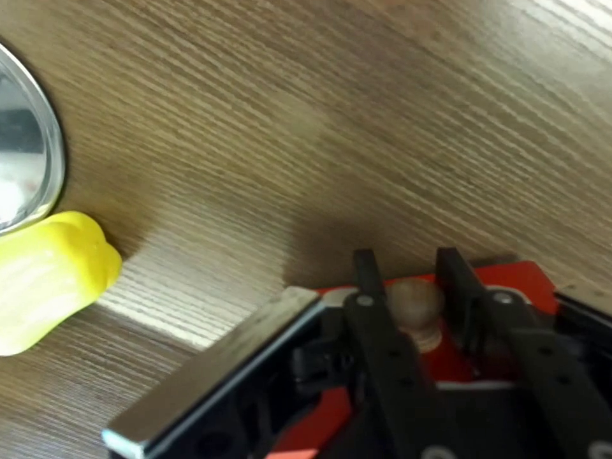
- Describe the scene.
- A black gripper reaches over a brown wood-grain surface, with its fingers around a round brownish piece above a red object. At the left edge are a bright yellow object and part of a round, shiny metallic item.
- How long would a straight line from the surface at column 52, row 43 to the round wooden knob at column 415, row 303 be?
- 6.7 inches
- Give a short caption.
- Gripper at a brown knob
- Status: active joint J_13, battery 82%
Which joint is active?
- The active joint is J_13.
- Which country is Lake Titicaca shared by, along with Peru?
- Bolivia
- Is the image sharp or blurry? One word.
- Blurry
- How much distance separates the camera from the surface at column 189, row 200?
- 8.3 inches
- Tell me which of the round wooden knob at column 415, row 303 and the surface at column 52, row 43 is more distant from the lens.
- The surface at column 52, row 43
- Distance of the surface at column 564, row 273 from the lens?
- 8.2 inches
